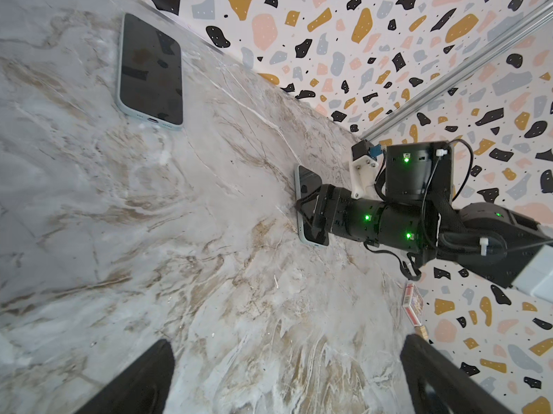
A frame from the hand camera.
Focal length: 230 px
Query: what depth is the point at (397, 90) at
Answer in mm.
Result: Approximately 681 mm.
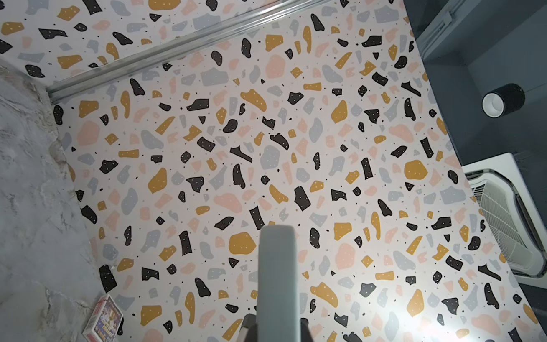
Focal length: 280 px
Query: what depth is the point at (58, 126) at
Answer in mm.
Result: Approximately 710 mm.
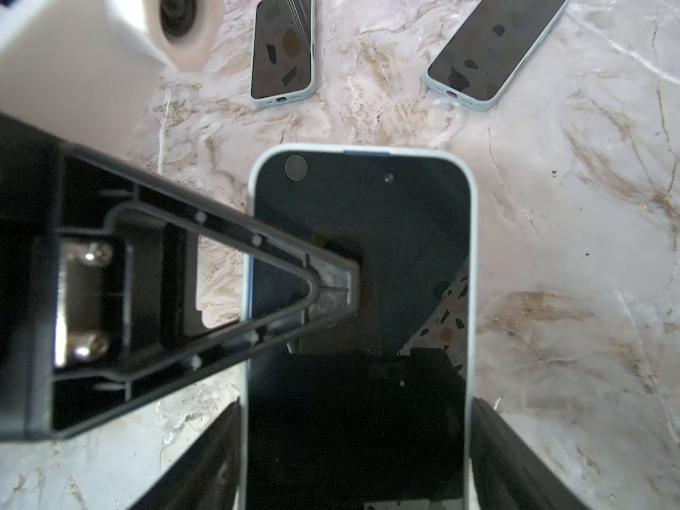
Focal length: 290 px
Query: what depth is the point at (101, 409) at
Answer in mm.
Result: Approximately 72 mm.
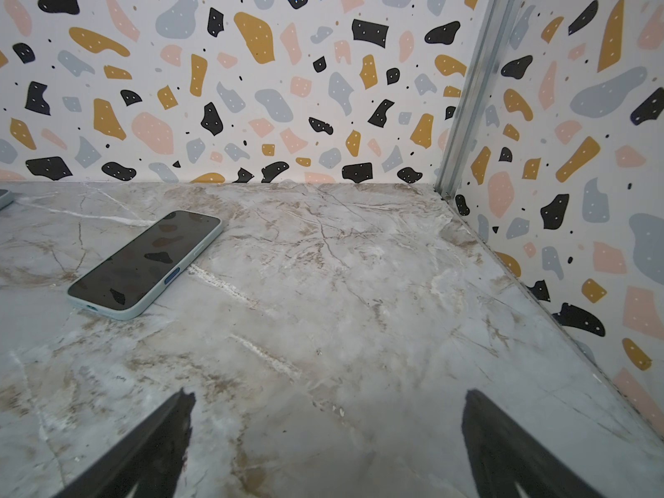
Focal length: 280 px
Query: what depth is the point at (219, 413) at
Answer in mm.
Result: Approximately 186 mm.
